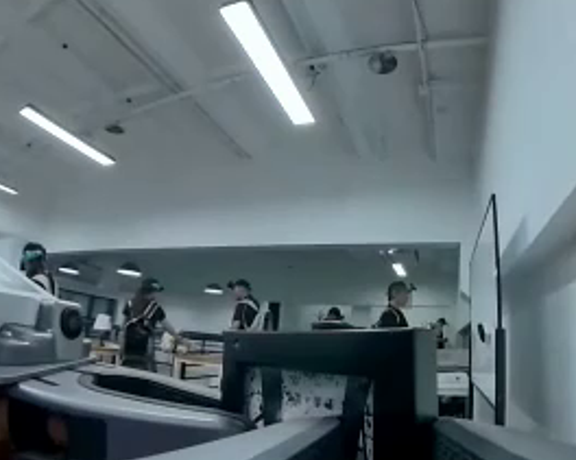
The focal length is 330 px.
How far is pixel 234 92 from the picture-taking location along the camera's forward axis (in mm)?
3070

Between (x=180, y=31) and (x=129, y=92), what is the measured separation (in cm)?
108.8

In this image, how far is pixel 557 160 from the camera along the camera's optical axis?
0.69 metres

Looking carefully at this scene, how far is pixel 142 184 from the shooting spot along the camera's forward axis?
15.710ft

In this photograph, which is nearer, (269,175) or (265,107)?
(265,107)

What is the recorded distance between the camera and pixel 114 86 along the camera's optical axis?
3147 millimetres

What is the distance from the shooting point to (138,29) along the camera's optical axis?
242.8 cm

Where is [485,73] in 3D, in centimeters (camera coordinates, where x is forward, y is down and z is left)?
(187.2, -112.7, -128.0)

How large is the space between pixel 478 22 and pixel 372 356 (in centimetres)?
235.7

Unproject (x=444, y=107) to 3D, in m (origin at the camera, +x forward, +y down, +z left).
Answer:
(2.482, -1.071, -1.260)

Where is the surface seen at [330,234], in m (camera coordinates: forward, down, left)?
(3.658, 0.047, -0.464)

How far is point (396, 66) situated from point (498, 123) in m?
0.90

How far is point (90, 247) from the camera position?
499.4 centimetres

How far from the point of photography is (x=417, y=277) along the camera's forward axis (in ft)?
12.09

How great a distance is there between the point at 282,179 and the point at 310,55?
5.784 ft

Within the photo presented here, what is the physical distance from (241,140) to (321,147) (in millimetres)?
921

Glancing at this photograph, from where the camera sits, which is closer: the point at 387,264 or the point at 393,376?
the point at 393,376

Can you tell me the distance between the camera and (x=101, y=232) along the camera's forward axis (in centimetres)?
494.2

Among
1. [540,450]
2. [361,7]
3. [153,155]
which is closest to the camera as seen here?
[540,450]

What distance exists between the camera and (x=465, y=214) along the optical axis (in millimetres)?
3047

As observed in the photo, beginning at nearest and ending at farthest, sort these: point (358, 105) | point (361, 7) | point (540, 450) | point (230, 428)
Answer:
point (540, 450)
point (230, 428)
point (361, 7)
point (358, 105)

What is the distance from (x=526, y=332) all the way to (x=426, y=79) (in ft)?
6.29

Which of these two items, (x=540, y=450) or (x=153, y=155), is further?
(x=153, y=155)
